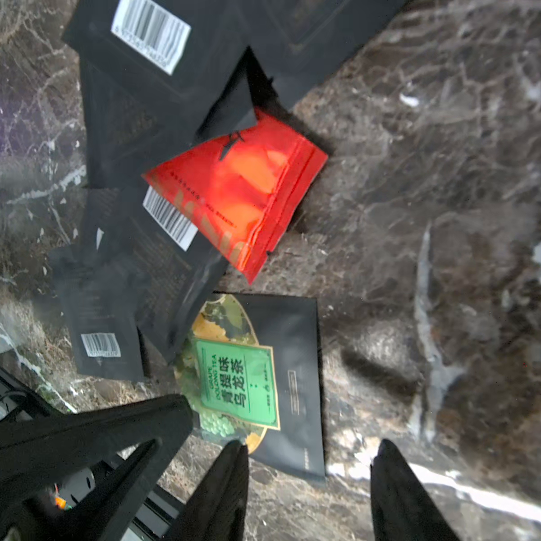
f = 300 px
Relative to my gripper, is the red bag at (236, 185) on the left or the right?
Left
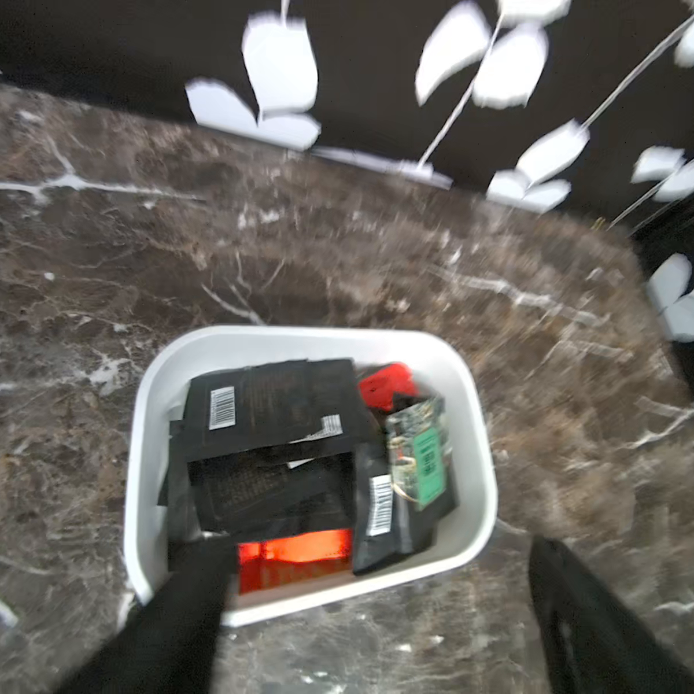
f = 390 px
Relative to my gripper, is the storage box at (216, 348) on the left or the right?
Left
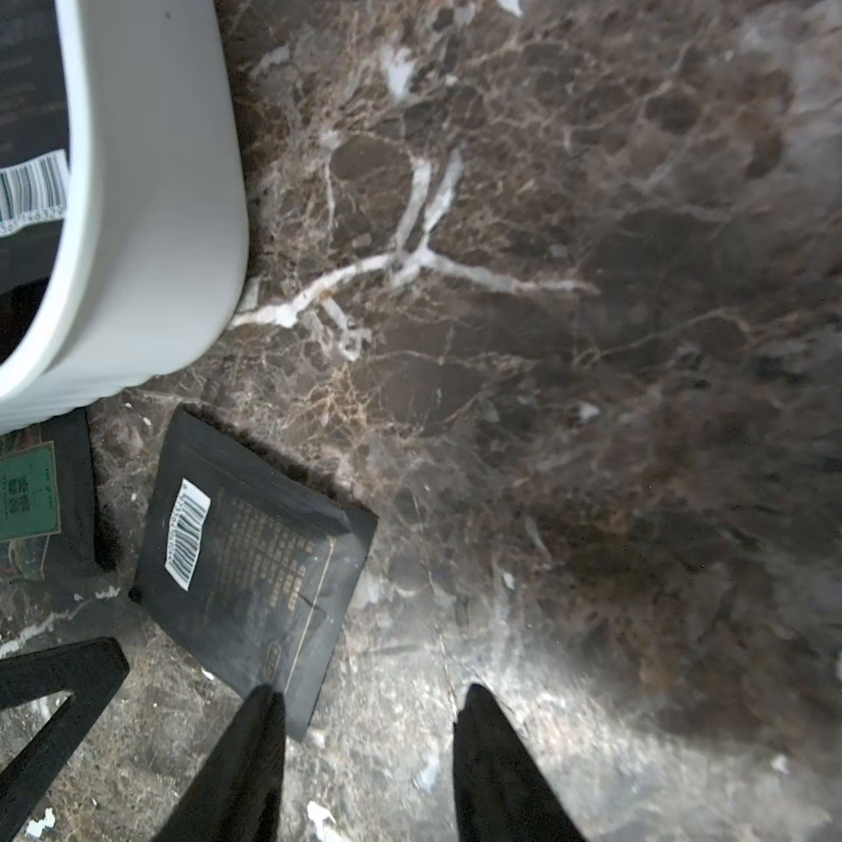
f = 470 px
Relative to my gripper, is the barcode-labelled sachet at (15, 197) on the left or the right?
Left
